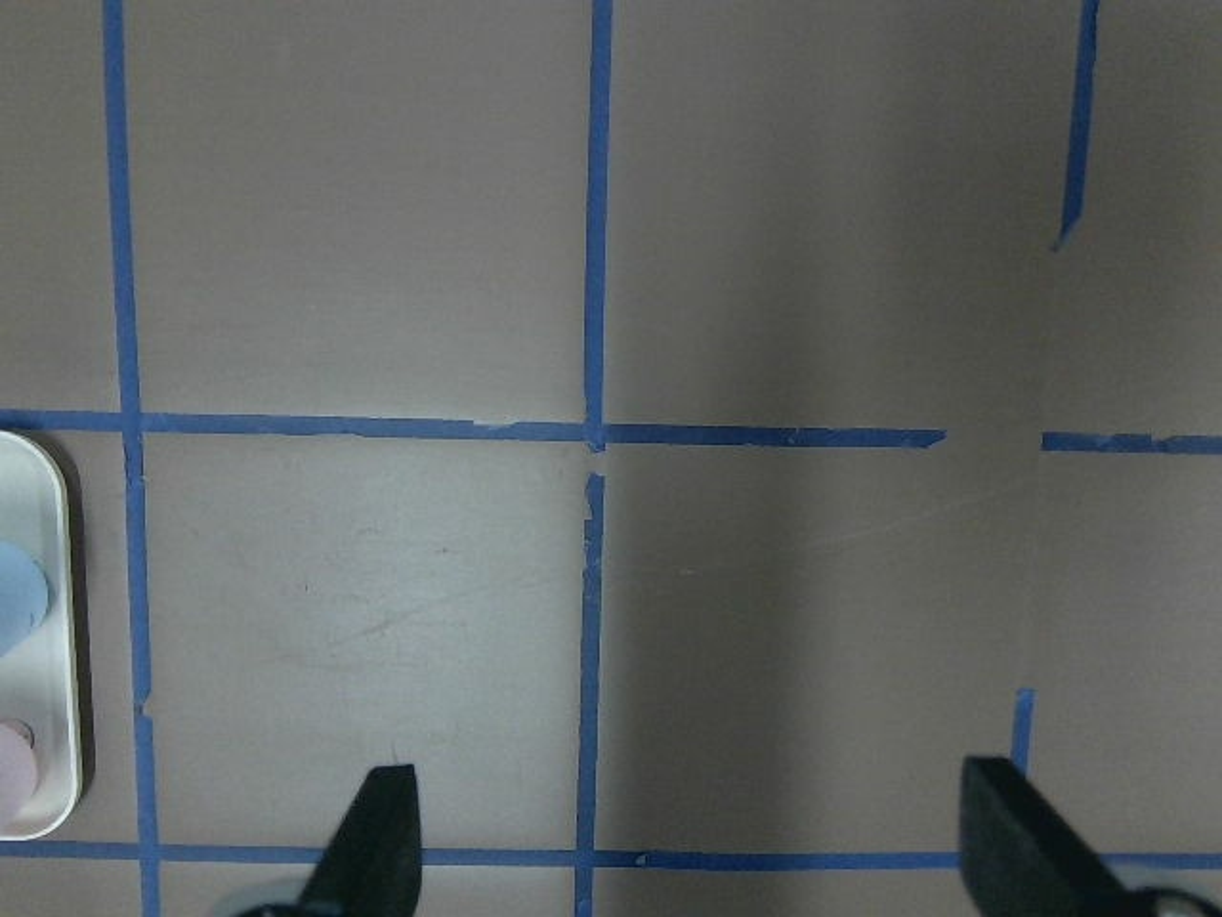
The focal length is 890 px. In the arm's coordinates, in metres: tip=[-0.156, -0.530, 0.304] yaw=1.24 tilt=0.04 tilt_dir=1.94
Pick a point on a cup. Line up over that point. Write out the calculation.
Cup: at (23, 583)
Spot straight below the gripper: (626, 519)
Error right in the picture ≈ -0.308 m
Error up in the picture ≈ -0.021 m
Picture right, in the arm's axes = (cos(yaw), sin(yaw)) = (cos(1.24), sin(1.24)) = (0.325, 0.946)
Picture up, in the arm's axes = (-sin(yaw), cos(yaw)) = (-0.946, 0.325)
Move = error right * picture right + error up * picture up = -0.308 * (0.325, 0.946) + (-0.021) * (-0.946, 0.325) = (-0.080, -0.298) m
Goal = tip + move = (-0.156, -0.530) + (-0.080, -0.298) = (-0.236, -0.828) m
Length of the move = sqrt((-0.080)^2 + (-0.298)^2) = 0.309 m
Already lined up (within 0.02 m)? 0.309 >= 0.02, so no
